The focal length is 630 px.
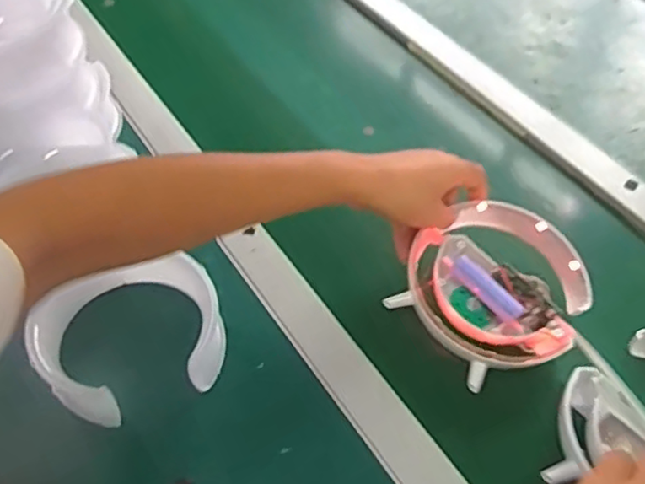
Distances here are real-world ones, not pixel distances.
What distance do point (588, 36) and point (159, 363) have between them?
638 millimetres

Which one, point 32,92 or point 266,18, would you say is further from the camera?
point 266,18

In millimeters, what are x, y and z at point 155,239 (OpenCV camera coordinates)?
(-108, -2, 406)

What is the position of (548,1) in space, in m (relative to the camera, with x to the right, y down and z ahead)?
(0.289, -0.308, 0.826)

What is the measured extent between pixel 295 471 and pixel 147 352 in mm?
160

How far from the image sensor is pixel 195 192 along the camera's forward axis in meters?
0.41

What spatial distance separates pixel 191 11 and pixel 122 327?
59.3 centimetres

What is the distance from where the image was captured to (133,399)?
0.49m

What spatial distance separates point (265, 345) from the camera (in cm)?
52.0

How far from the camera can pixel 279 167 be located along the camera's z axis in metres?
0.43

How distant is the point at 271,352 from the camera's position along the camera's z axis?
1.690ft

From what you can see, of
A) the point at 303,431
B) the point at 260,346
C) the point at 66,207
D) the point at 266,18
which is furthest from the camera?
the point at 266,18

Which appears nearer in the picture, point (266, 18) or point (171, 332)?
point (171, 332)

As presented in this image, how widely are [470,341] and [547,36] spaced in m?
0.46

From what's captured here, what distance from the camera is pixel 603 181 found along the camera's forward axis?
643 millimetres

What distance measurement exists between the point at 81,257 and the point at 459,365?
1.030ft

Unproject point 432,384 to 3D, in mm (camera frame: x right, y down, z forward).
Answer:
(93, 121, 529)

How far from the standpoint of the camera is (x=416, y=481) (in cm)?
45.0

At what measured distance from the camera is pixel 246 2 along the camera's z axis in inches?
35.72

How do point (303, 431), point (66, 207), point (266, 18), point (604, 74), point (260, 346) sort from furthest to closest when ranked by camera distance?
point (266, 18), point (604, 74), point (260, 346), point (303, 431), point (66, 207)

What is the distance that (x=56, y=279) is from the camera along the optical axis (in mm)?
383

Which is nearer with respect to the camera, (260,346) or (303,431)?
(303,431)

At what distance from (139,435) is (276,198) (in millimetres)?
212
